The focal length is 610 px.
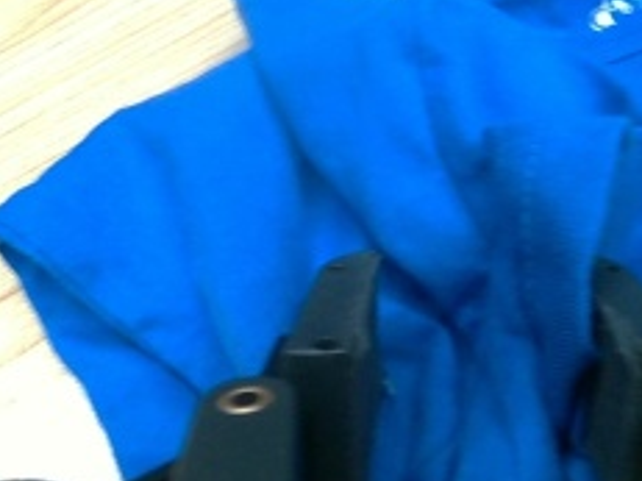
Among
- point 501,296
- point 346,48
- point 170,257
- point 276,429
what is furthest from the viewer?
point 346,48

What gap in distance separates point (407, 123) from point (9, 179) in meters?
0.102

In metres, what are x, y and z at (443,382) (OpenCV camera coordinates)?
(0.019, 0.022, 0.093)

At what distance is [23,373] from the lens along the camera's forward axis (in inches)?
5.14

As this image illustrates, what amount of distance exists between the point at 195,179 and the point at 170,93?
36 mm

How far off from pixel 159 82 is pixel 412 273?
0.102 meters

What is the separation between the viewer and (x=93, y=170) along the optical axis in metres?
0.136

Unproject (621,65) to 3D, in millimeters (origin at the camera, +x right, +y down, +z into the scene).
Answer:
(70, -41, 134)

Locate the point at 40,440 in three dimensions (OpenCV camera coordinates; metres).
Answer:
(-0.053, 0.038, 0.122)

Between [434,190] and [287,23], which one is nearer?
[434,190]

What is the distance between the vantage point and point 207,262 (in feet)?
0.370

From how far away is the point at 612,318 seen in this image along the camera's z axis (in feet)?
0.243

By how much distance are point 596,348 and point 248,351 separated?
54 millimetres

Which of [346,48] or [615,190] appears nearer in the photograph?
[615,190]

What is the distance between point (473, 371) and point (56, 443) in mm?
81

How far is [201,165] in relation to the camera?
13.3 cm

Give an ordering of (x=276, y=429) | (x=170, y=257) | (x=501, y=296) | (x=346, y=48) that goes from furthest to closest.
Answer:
(x=346, y=48) → (x=170, y=257) → (x=501, y=296) → (x=276, y=429)

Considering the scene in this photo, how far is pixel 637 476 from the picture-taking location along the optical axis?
67 millimetres

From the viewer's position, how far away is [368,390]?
7.9 centimetres

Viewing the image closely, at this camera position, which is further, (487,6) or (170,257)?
(487,6)

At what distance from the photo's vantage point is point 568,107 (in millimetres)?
116

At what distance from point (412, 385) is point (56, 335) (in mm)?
67

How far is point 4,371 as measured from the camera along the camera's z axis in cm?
13.2
